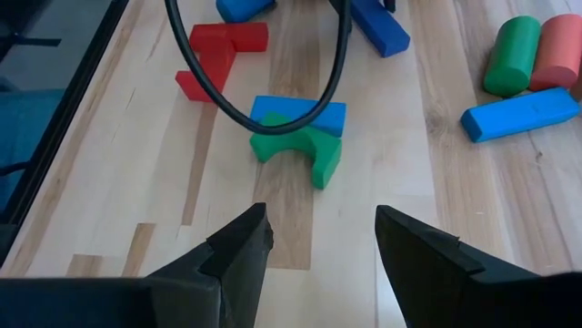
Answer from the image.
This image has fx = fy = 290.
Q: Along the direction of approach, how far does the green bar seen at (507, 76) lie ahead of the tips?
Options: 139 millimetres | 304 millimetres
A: 139 millimetres
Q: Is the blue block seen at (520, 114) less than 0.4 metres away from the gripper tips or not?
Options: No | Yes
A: Yes
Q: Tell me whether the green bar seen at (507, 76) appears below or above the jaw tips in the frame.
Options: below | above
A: above
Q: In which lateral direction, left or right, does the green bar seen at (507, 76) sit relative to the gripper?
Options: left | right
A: right
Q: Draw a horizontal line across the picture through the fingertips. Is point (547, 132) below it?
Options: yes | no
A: no
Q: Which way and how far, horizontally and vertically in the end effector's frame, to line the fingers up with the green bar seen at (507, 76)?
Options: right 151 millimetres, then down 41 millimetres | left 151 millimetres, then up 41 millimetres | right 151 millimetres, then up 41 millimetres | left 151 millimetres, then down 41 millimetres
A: right 151 millimetres, then up 41 millimetres
